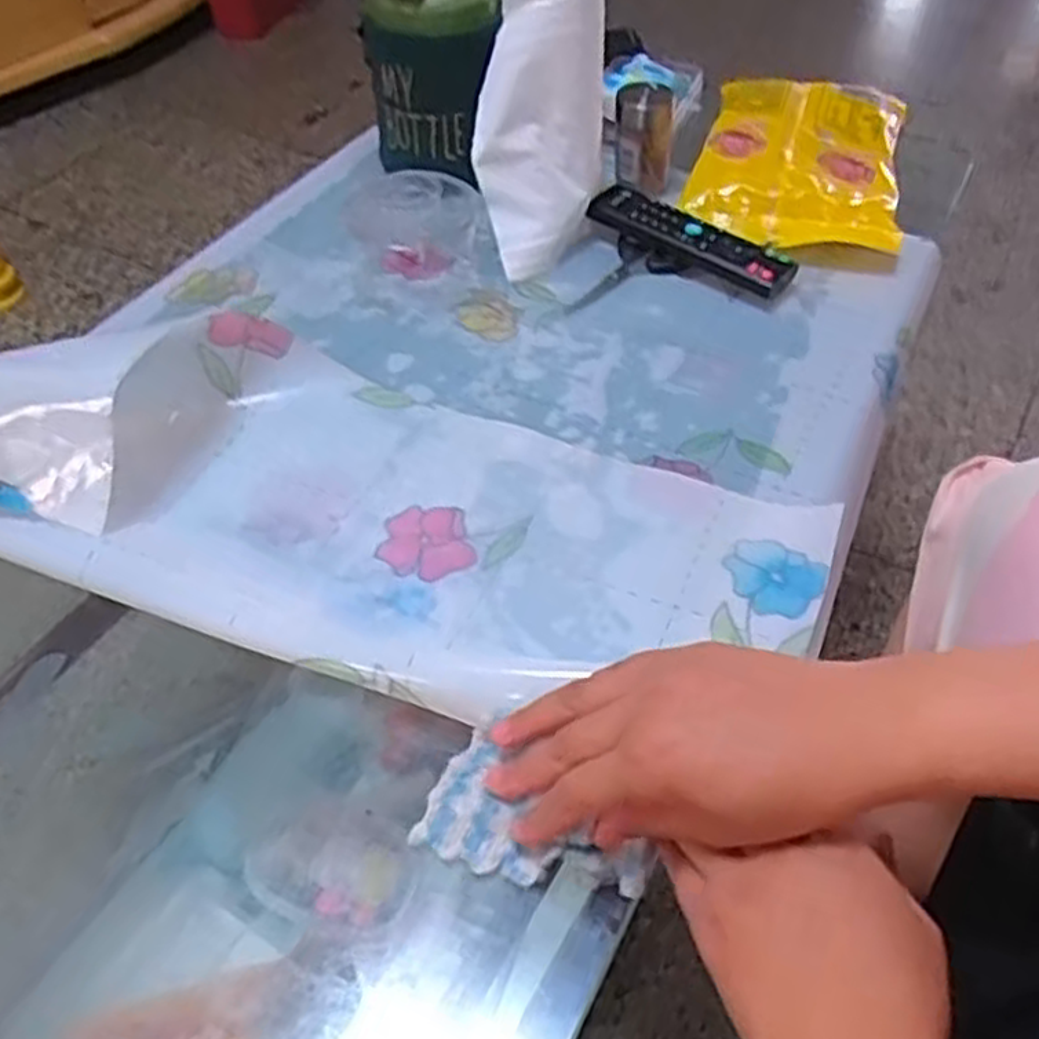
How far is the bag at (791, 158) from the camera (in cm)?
76.1
